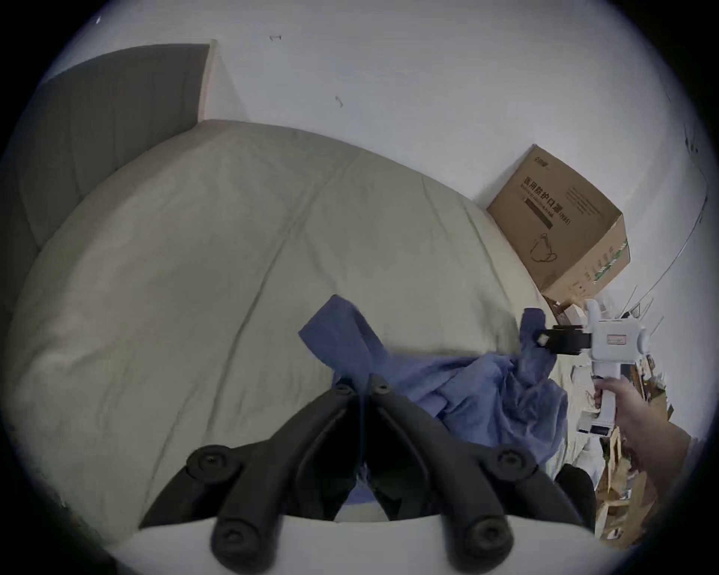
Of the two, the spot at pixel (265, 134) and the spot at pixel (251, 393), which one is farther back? The spot at pixel (265, 134)
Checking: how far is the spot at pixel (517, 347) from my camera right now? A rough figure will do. 37 cm
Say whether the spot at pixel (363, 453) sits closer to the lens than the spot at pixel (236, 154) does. Yes
